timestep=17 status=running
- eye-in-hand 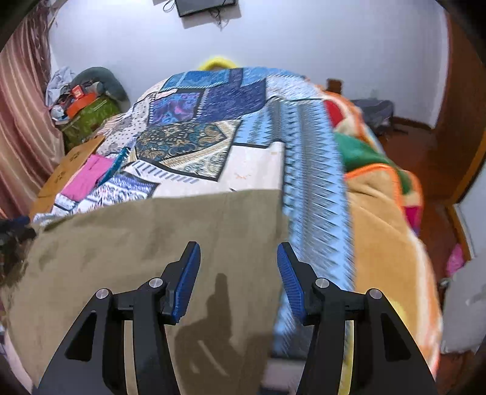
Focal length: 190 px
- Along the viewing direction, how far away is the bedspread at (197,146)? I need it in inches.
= 12
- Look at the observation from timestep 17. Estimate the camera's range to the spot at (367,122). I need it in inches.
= 38
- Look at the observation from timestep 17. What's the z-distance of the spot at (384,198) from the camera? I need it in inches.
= 8
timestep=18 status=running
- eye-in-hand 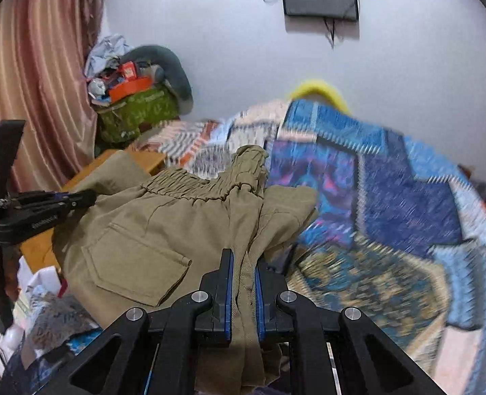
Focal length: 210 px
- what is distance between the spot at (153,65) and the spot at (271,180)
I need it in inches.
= 50
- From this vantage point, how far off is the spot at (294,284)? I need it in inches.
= 7
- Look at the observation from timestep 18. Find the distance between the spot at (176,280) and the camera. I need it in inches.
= 5
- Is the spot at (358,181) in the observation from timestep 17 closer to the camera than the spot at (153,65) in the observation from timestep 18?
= Yes
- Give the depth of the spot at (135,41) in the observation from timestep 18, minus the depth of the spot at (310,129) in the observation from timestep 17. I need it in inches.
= 35
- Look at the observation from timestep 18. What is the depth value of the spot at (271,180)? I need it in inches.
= 16
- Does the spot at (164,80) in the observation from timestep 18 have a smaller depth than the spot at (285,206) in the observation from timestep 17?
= No
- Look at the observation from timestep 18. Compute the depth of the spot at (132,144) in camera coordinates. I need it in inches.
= 32
